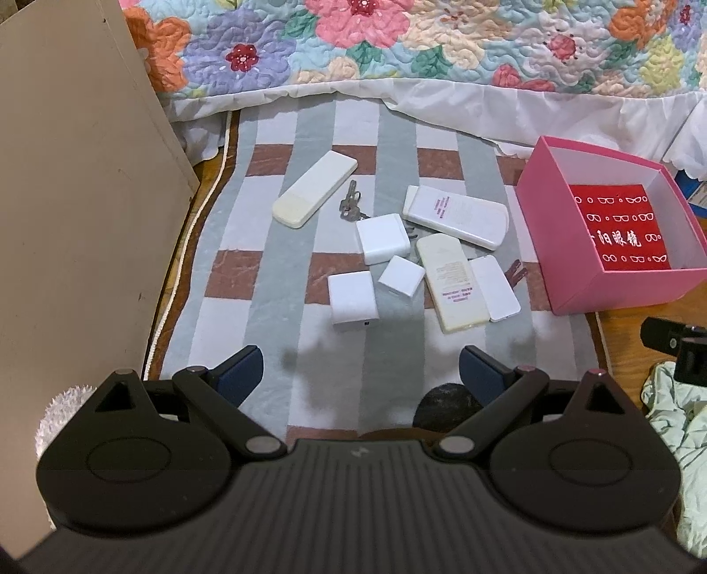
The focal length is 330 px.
Please tell me the depth of the spot at pixel [625, 312] as seen from the camera. (in cm) Leave out the unit. 35.0
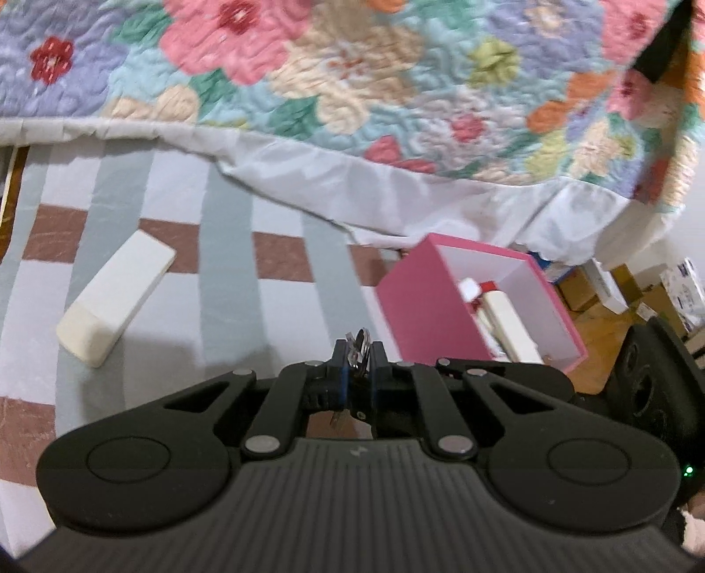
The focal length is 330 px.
Please tell me the depth of the spot at pixel [109, 310] as seen from the camera. (in cm) Leave out the unit. 21.8
